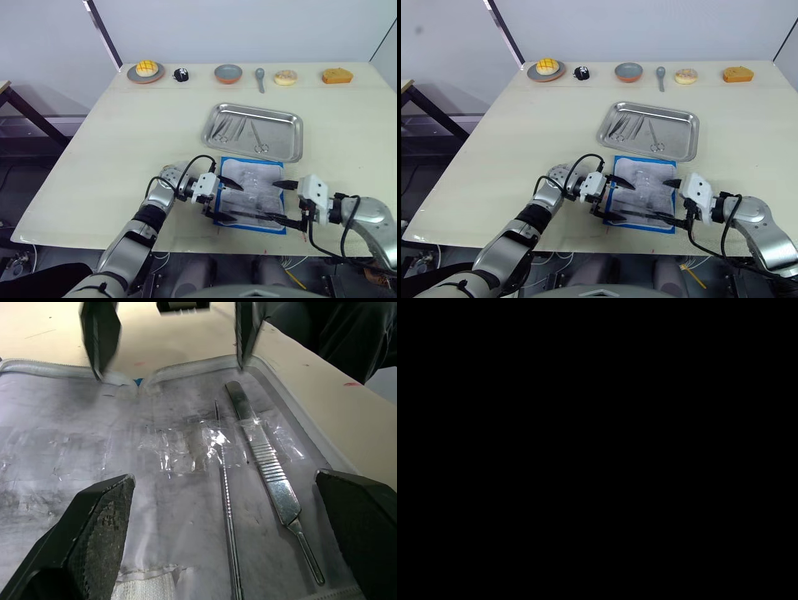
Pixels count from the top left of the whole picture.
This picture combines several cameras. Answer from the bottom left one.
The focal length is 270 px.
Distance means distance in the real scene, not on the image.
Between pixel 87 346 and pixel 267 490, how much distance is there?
111 millimetres

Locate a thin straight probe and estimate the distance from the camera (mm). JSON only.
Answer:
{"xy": [227, 523], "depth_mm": 95}

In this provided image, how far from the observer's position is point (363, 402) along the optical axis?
0.13m

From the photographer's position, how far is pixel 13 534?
0.09 meters

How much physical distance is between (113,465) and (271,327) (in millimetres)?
182

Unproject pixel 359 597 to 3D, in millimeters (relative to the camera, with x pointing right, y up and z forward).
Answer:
(45, -41, 74)

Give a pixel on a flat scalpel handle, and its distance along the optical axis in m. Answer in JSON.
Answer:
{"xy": [272, 481], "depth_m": 0.103}

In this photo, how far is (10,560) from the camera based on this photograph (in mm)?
86

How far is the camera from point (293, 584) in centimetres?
7.8

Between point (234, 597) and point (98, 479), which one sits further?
point (98, 479)

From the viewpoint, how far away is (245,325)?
0.12 metres

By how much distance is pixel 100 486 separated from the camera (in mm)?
81

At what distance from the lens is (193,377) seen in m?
0.16

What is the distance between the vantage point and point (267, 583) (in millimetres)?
79

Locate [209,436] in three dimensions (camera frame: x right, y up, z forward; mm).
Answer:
(5, 6, 122)

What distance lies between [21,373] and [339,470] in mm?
193

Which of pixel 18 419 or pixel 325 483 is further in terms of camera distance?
pixel 18 419

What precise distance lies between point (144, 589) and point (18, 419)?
11.2cm

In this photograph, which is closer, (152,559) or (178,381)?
(152,559)
